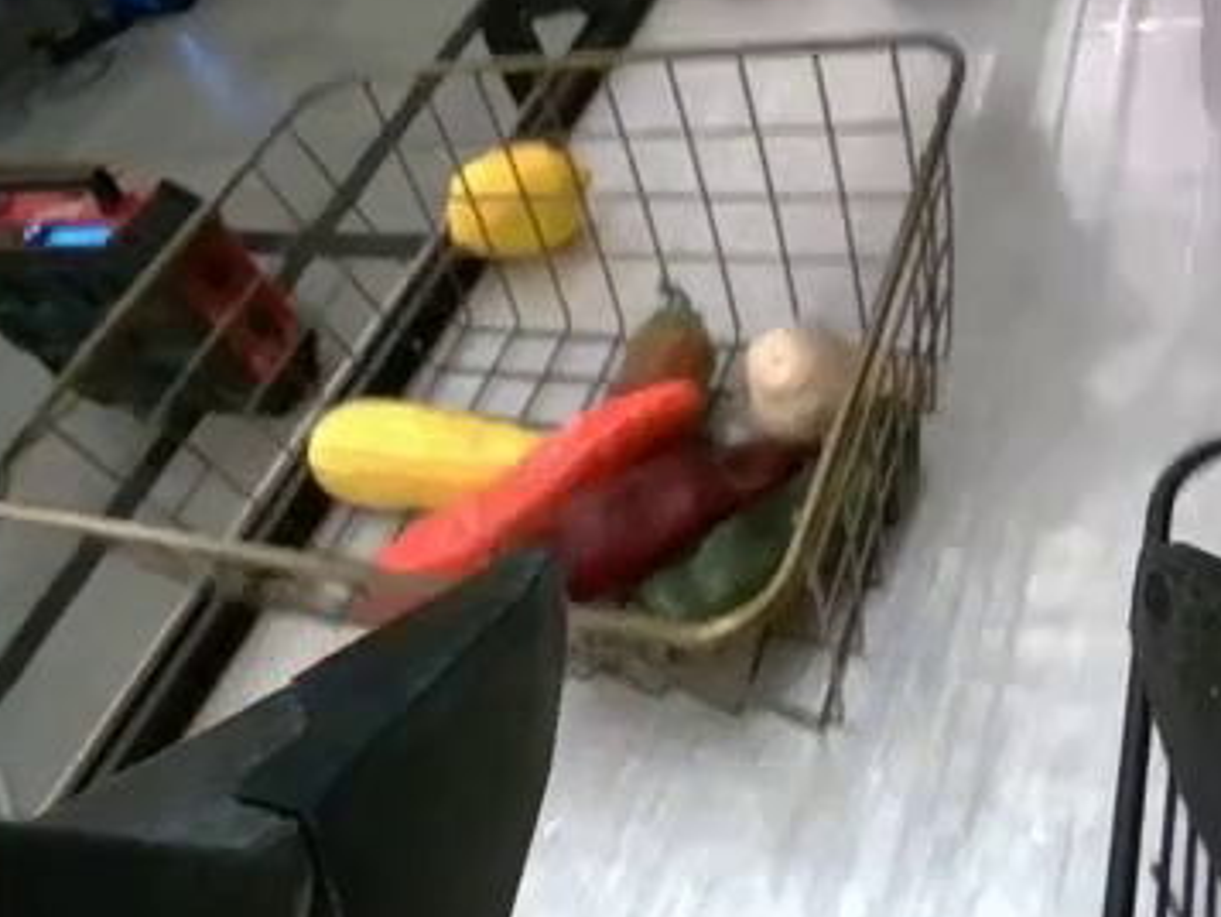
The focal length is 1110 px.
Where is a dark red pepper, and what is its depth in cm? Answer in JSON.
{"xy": [641, 518], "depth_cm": 35.2}
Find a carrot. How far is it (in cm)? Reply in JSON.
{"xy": [641, 419], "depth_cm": 38.4}
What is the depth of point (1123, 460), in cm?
38.4
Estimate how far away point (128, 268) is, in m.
1.667
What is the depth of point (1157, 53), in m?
0.519
